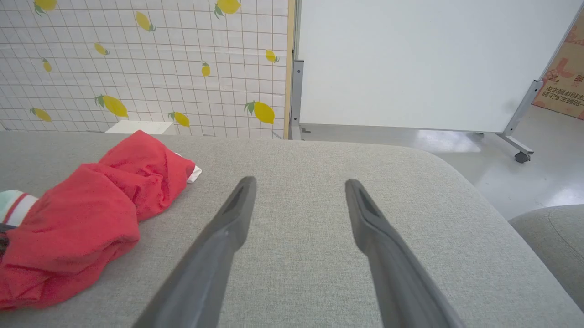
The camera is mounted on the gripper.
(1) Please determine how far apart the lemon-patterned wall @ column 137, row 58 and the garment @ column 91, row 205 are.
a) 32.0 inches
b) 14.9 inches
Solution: a) 32.0 inches
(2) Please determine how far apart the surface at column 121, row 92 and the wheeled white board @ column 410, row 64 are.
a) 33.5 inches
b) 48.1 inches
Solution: b) 48.1 inches
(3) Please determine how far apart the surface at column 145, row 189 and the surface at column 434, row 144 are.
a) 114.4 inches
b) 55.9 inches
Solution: b) 55.9 inches
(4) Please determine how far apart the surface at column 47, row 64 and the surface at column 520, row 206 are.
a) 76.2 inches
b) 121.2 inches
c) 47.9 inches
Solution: a) 76.2 inches
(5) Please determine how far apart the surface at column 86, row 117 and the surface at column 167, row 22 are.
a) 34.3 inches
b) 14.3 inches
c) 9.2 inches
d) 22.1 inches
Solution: d) 22.1 inches
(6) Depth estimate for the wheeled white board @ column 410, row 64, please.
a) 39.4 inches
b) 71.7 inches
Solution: a) 39.4 inches
